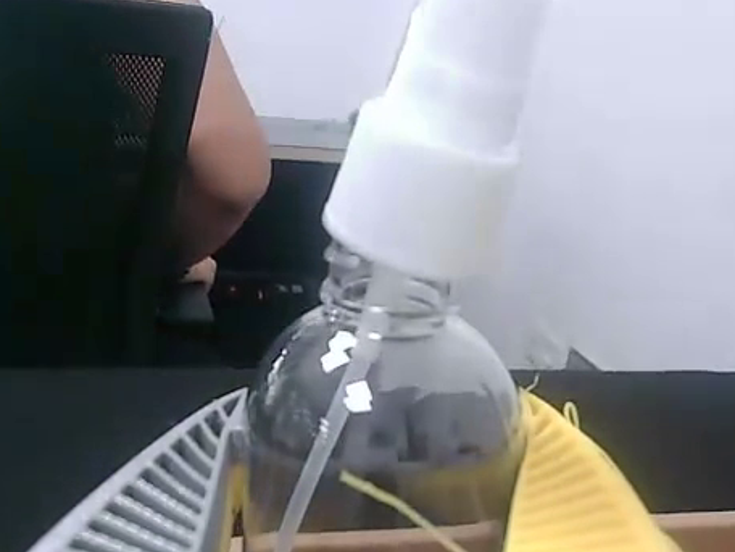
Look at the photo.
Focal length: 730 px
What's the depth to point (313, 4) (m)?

1.509 metres

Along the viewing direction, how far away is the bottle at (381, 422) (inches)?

3.9 inches

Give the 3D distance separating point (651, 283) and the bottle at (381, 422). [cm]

100.0 centimetres

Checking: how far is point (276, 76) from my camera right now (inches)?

60.9 inches

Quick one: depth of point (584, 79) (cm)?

113.7 centimetres

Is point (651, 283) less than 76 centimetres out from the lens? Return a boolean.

false

